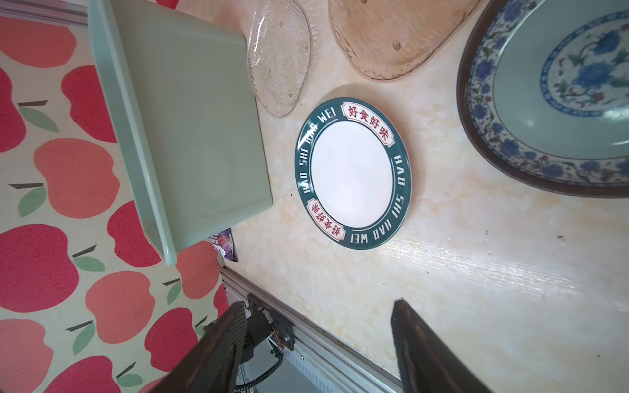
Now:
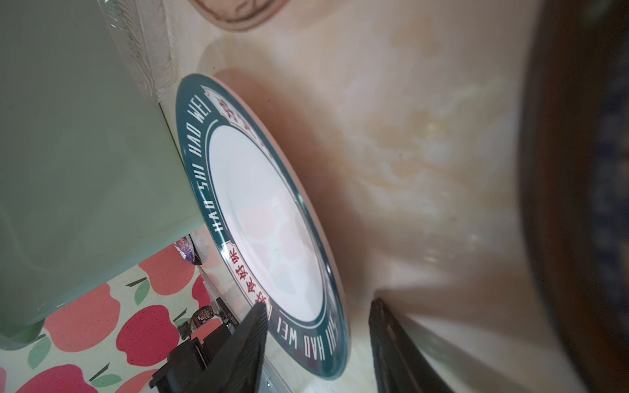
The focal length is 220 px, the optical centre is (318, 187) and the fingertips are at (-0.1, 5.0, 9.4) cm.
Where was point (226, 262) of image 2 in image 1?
[308, 213]
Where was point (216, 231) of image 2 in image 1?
[305, 192]
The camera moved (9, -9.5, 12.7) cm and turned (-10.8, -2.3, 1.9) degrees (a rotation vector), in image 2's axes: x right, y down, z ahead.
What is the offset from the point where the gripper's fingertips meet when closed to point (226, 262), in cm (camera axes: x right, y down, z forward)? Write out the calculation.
In image 1: (308, 213)
Lens distortion: small
With the camera's turn undone = (308, 213) rotated by (10.8, 2.3, -1.9) degrees = (317, 172)
Parallax in x = 317 - 226 = 91 px
Pixels from centre = 317 - 318 = -1 px
Depth = (focal length * move right - pixels from centre * move ahead) / parallax = (220 * 9 - (-1) * 12.7) / 91 = (1980 - (-12.7)) / 91 = 1992.7 / 91 = 21.9 cm
Right of the camera: about -9.1 cm
Down from the camera: about 7.0 cm
From the fingertips = (right, down, depth) - fingertips = (-9.1, 7.0, 21.9) - (-0.1, 5.0, 9.4) = (-9.0, 2.0, 12.5) cm
Between the fingers? no
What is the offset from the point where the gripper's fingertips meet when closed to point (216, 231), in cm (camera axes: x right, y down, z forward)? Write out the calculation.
In image 1: (305, 192)
Lens distortion: small
With the camera's turn undone = (305, 192) rotated by (10.8, 2.3, -1.9) degrees = (313, 151)
Parallax in x = 313 - 216 = 97 px
Pixels from centre = 313 - 318 = -5 px
Depth = (focal length * move right - pixels from centre * move ahead) / parallax = (220 * 9 - (-5) * 12.7) / 97 = (1980 - (-63.5)) / 97 = 2043.5 / 97 = 21.1 cm
Right of the camera: about -9.7 cm
Down from the camera: about 4.0 cm
From the fingertips = (right, down, depth) - fingertips = (-9.7, 4.0, 21.1) - (-0.1, 5.0, 9.4) = (-9.6, -1.0, 11.7) cm
Between the fingers? no
